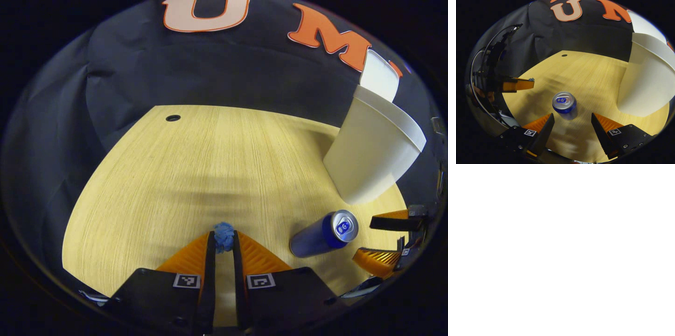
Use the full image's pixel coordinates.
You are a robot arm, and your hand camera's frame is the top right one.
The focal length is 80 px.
Camera distance of point (591, 96)? -> 29 cm
What's the front-to-back distance from point (603, 100) to point (596, 40), relative to the camera? -> 21 cm
What's the range from the camera to point (523, 50)? -> 74 cm
Is point (542, 46) less than 30 cm out from the lens? -> no
What's the spatial distance between point (589, 110) and point (596, 40)? -> 59 cm
depth of point (603, 39) -> 43 cm
What depth would a depth sensor at the camera report for point (589, 110)? -> 25 cm
